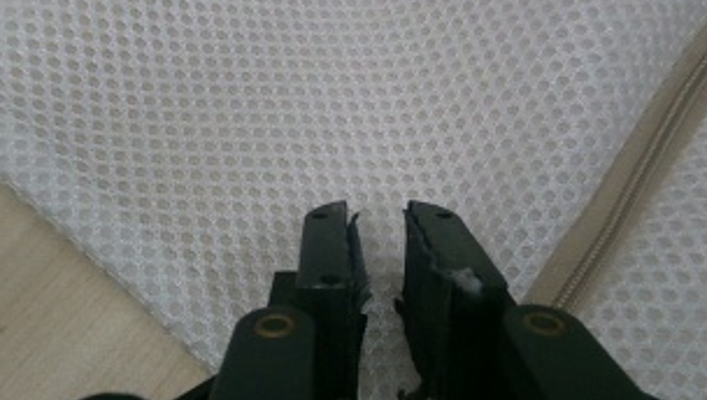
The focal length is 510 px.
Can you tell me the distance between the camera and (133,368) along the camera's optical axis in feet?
0.356

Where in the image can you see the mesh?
(194,80)

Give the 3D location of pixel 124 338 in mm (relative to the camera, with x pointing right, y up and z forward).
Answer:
(-52, -31, 111)

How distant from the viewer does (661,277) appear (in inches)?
4.08

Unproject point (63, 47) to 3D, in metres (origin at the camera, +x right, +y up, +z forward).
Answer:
(-0.073, 0.038, 0.124)

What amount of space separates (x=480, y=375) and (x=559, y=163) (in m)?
0.059

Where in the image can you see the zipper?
[656, 150]

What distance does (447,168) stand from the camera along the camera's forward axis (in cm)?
11.4

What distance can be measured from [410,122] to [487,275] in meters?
0.056

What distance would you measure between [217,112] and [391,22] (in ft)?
0.184

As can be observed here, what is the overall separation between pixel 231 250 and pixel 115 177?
2.9 centimetres

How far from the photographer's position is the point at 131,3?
13.1cm

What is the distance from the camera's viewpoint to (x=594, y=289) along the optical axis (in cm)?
10.2

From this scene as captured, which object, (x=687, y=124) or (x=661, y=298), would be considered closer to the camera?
(x=661, y=298)

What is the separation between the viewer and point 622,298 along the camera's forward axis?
0.103 meters

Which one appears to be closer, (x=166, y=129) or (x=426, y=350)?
(x=426, y=350)

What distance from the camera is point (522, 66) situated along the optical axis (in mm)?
134

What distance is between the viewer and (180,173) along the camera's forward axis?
0.106 meters
